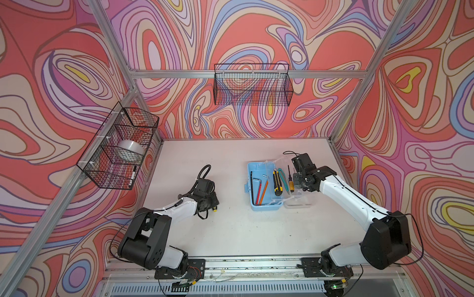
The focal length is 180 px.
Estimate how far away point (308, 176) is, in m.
0.614
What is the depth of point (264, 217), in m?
0.895
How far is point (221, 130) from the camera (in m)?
1.236
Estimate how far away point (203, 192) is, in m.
0.731
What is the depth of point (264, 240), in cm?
82.3
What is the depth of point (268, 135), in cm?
127.2
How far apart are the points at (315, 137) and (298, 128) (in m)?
0.159
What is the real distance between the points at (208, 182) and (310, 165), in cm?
40.9
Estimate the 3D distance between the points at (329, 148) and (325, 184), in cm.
73.1
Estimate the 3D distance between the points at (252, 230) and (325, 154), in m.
0.687
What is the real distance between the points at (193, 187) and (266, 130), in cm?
68.0
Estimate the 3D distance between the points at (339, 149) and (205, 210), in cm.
96.2
